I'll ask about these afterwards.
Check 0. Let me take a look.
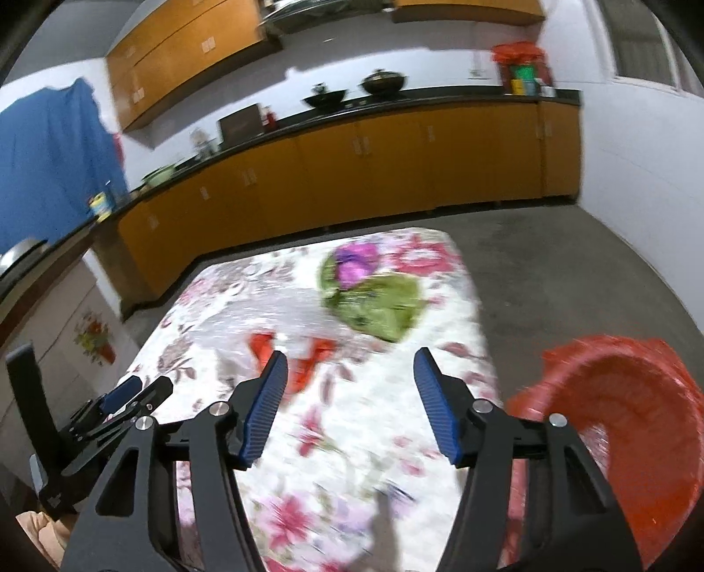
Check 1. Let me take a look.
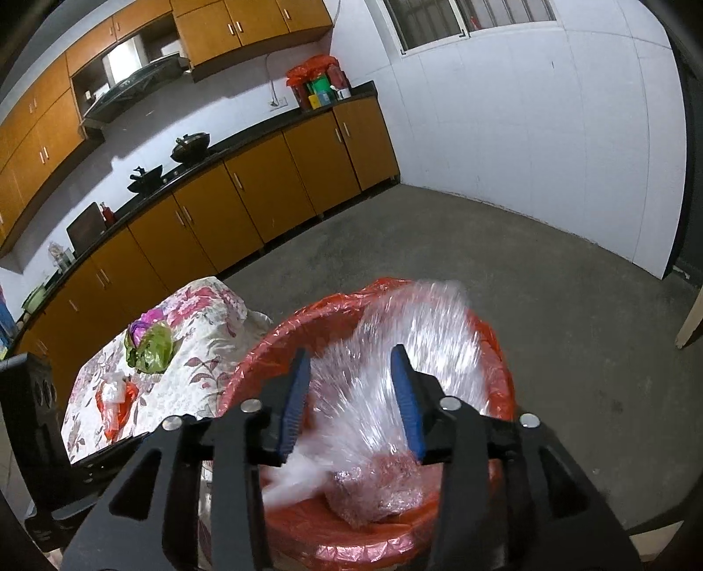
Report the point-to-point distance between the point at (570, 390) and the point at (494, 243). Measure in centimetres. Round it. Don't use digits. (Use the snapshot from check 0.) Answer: one hundred twenty-seven centimetres
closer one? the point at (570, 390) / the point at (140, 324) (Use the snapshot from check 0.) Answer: the point at (570, 390)
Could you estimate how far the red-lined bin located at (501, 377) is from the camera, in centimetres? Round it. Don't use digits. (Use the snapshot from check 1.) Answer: eighteen centimetres
